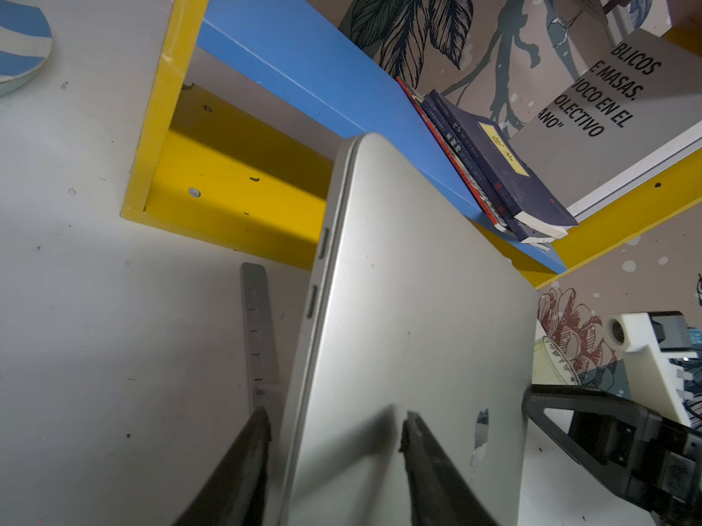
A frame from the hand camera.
Q: depth check: the spot at pixel <506, 499> beyond the spot at pixel <502, 126>?
A: no
Q: Compute the norm of the vector from the spot at pixel <506, 499> to the spot at pixel <54, 437>. Round it. Spell it out.
A: twenty-six centimetres
Q: Taking the spot at pixel <231, 475> as the reference, how far behind it is the spot at pixel <560, 440> in depth? Round it. Spell it out.
A: seventeen centimetres
